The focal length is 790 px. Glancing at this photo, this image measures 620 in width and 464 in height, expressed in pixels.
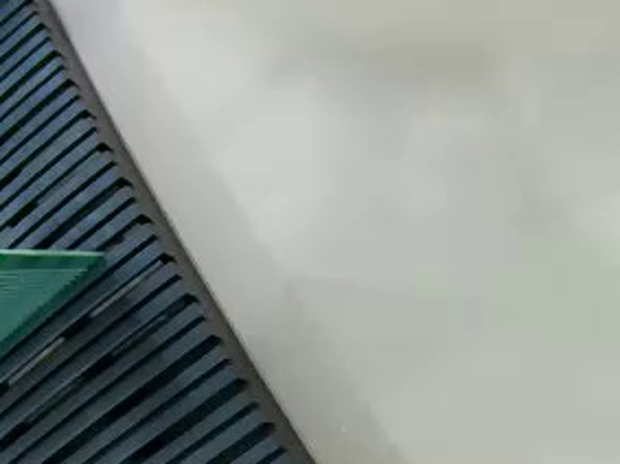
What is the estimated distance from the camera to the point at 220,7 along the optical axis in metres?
0.293

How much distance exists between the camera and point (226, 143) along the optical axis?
0.916 feet

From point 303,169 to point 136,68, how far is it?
8.2cm

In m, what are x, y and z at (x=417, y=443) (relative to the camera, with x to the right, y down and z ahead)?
(0.033, 0.066, 0.239)

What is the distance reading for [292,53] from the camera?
28.1 cm

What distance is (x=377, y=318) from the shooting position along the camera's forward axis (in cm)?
25.1

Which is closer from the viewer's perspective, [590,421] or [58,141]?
[590,421]

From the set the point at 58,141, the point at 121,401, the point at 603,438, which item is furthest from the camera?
the point at 58,141

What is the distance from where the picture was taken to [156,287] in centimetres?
24.9

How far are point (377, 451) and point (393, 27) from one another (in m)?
0.145

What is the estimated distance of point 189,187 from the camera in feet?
0.916

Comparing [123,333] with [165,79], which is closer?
[123,333]

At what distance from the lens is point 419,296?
9.80 inches

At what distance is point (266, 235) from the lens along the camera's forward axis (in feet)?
0.877

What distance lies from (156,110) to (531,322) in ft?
0.507

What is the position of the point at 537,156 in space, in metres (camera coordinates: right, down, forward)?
(0.073, -0.025, 0.249)

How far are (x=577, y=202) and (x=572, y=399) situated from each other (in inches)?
2.47
